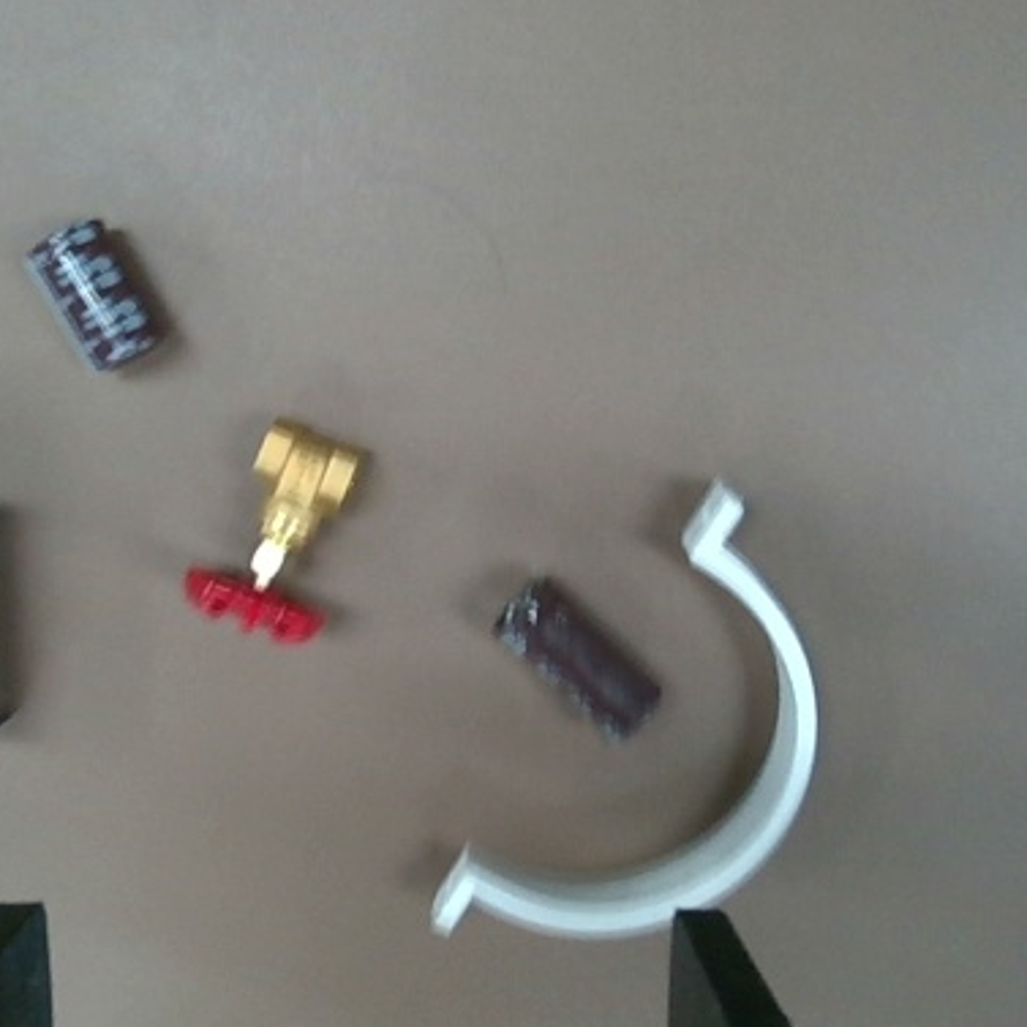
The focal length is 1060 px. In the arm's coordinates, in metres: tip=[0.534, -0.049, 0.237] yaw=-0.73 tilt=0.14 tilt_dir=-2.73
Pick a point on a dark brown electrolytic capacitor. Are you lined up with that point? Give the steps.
Dark brown electrolytic capacitor: at (546, 625)
Going straight down, the gripper lands at: (435, 593)
Error right in the picture ≈ 0.042 m
Error up in the picture ≈ -0.009 m
Picture right, in the arm's axes = (cos(yaw), sin(yaw)) = (cos(-0.73), sin(-0.73)) = (0.745, -0.667)
Picture up, in the arm's axes = (-sin(yaw), cos(yaw)) = (0.667, 0.745)
Move = error right × picture right + error up × picture up = 0.042 × (0.745, -0.667) + (-0.009) × (0.667, 0.745) = (0.025, -0.035) m
Goal = tip + move = (0.534, -0.049) + (0.025, -0.035) = (0.559, -0.084) m
Length of the move = √(0.025² + (-0.035)²) = 0.043 m
Lined up (within 0.02 m)? 0.043 ≥ 0.02, so no
